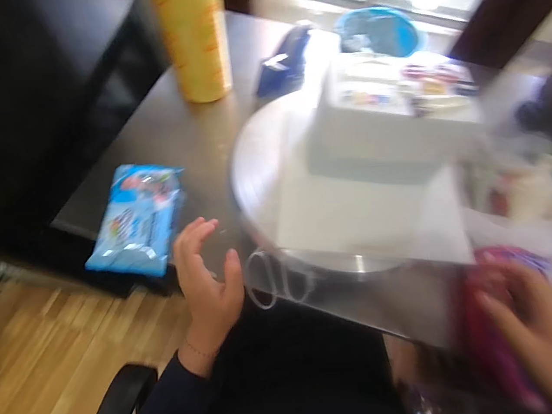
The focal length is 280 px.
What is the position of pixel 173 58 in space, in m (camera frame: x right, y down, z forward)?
(-0.194, -0.281, 0.522)

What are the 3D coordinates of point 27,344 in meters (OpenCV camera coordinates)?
(-0.938, 0.519, 1.038)

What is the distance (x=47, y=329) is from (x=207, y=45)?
47.95 inches

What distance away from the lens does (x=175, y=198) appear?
46.5 cm

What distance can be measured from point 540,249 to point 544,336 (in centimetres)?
30.7

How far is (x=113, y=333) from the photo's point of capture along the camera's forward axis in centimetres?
106.4

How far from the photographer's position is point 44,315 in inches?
42.59

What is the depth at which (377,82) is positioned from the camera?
10.47 inches

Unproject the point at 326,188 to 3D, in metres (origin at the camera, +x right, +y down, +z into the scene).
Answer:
(0.064, -0.024, 0.346)

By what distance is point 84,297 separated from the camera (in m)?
1.105

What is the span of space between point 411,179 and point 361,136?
0.076 metres

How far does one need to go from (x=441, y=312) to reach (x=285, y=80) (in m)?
0.475

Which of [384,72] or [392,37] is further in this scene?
[392,37]

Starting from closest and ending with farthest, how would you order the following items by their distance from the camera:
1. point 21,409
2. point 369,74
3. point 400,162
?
point 369,74, point 400,162, point 21,409

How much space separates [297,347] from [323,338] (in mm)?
57

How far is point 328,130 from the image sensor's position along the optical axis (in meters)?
0.325

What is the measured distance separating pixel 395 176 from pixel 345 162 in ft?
0.198

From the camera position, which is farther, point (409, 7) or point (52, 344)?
point (409, 7)

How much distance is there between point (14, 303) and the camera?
1.083 metres

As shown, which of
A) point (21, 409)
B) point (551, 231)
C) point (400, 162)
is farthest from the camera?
point (21, 409)

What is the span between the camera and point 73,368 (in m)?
1.003

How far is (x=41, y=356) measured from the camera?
1.021 meters

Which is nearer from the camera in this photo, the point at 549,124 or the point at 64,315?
the point at 549,124
